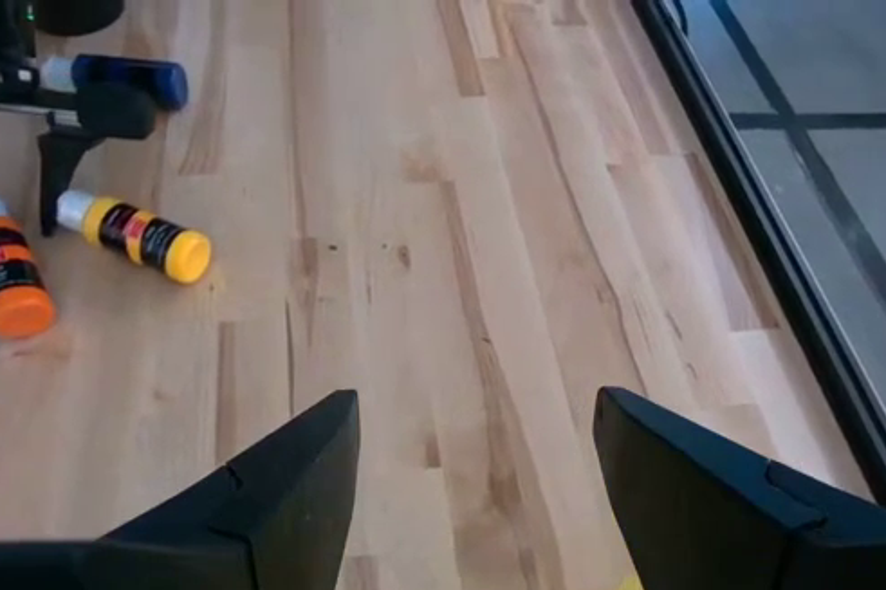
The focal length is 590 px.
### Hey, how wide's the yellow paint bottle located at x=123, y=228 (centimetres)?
Best guess: 3.0 cm.

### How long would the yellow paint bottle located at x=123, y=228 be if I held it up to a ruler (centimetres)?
I'd say 10.7 cm.

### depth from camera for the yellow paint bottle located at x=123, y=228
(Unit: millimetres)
Somewhere near 375 mm.

